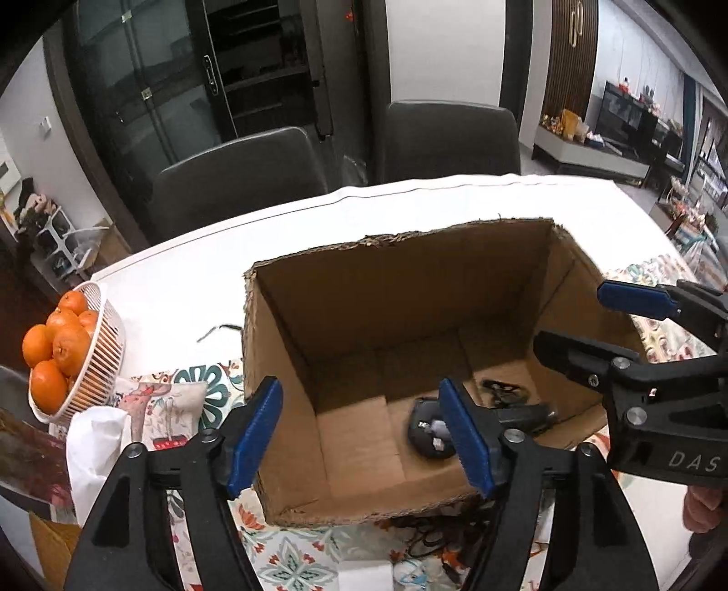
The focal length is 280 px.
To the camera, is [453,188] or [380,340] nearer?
[380,340]

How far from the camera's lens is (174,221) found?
480 mm

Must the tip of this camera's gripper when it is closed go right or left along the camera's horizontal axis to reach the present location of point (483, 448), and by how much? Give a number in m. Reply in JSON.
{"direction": "right", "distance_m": 0.036}

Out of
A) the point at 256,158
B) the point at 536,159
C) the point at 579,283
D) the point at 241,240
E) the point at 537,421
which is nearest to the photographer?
the point at 579,283

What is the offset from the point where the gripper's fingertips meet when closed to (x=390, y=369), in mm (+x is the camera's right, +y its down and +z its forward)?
(30, 25, 140)

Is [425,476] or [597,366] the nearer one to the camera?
[597,366]

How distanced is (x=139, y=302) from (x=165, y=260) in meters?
0.095

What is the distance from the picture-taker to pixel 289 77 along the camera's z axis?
205.0cm

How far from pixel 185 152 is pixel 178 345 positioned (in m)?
1.266

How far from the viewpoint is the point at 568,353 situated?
88mm

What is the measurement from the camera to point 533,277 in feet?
0.728

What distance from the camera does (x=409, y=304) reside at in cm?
22.6

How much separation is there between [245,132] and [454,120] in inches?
110.37

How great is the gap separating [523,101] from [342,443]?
3.149m

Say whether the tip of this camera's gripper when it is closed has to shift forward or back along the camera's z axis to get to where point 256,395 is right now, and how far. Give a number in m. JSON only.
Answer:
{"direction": "back", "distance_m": 0.030}

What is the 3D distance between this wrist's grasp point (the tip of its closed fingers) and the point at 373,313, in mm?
101

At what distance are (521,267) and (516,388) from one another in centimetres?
11.8

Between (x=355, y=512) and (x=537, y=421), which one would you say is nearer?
(x=355, y=512)

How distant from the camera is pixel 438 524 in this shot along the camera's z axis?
177 mm

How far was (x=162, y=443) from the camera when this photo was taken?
19.0 cm

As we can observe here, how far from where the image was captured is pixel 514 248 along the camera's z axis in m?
0.194

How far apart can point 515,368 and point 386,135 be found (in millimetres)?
584

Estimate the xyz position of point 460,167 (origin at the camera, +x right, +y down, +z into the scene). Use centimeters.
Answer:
(25.1, -36.0, 61.1)

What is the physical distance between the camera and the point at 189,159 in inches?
17.13

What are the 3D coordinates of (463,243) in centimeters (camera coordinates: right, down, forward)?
(7.1, -4.5, 18.1)

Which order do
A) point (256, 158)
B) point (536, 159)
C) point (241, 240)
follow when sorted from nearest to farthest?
point (241, 240), point (256, 158), point (536, 159)

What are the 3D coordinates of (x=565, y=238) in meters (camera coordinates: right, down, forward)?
(0.158, -0.055, 0.169)
